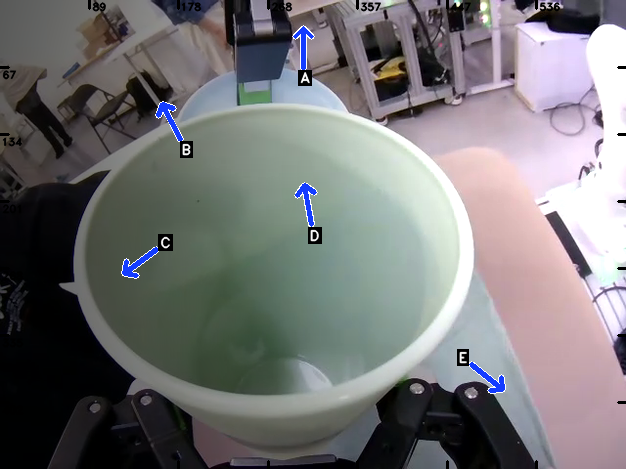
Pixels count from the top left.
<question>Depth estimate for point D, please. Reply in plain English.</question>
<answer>13.3 cm from the camera.</answer>
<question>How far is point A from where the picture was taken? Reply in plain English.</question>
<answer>Approximately 329.6 cm.</answer>
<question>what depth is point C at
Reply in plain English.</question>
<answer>It's about 9.9 cm away.</answer>
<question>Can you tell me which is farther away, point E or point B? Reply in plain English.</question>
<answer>That's point B.</answer>
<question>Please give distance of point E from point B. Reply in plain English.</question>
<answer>About 375.1 cm, straight-line.</answer>
